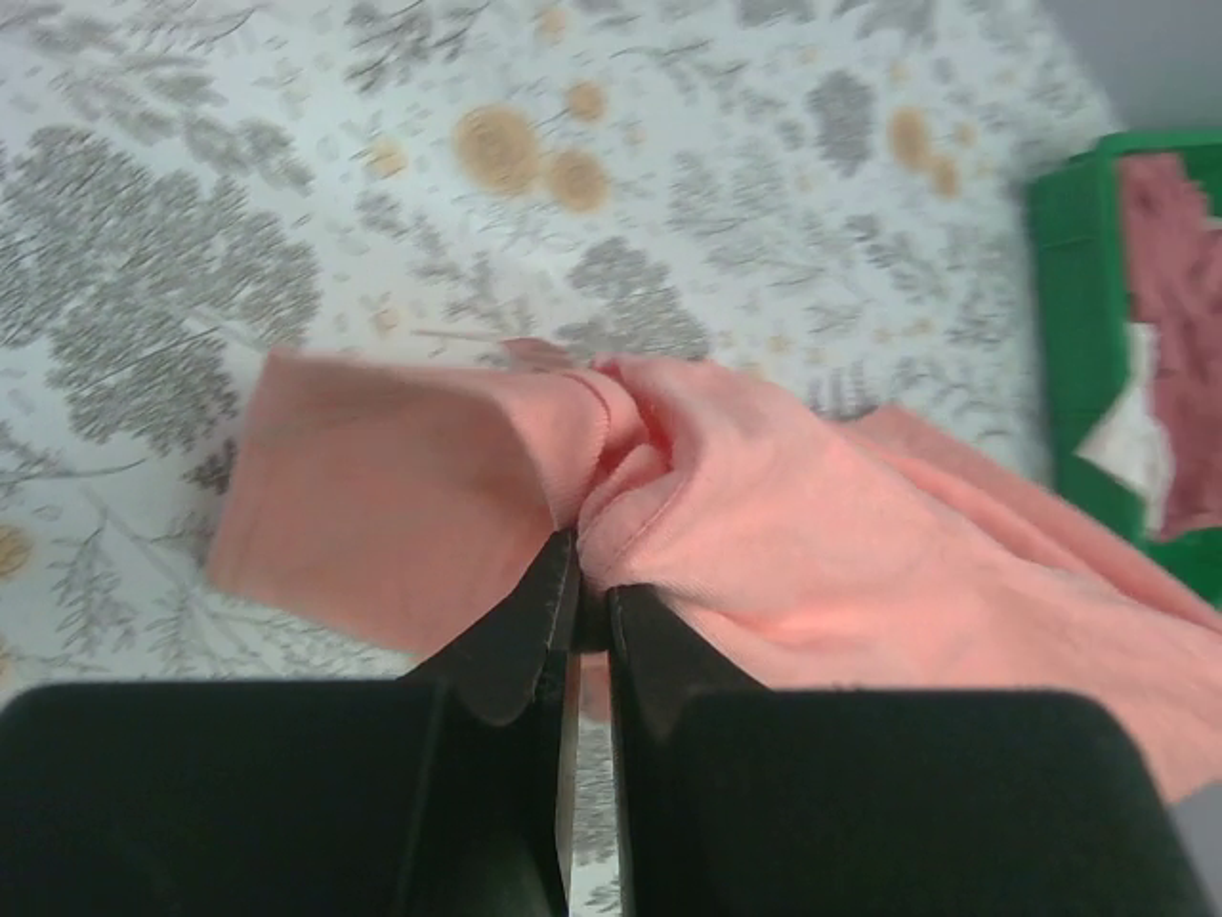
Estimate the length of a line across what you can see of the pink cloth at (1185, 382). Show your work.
Real size ~ 28.0 cm
Edges: (1165, 153), (1199, 528)
Size in pixels = sqrt((1199 - 1165)**2 + (528 - 153)**2) = 377 px
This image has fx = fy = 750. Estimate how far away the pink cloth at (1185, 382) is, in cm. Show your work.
Depth = focal length * real size / size in pixels = 750 * 28.0 / 377 = 55.7 cm
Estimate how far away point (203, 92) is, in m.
0.275
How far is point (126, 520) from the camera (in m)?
0.269
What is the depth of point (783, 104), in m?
0.419
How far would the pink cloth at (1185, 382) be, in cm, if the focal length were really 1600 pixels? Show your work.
Depth = focal length * real size / size in pixels = 1600 * 28.0 / 377 = 118.8 cm
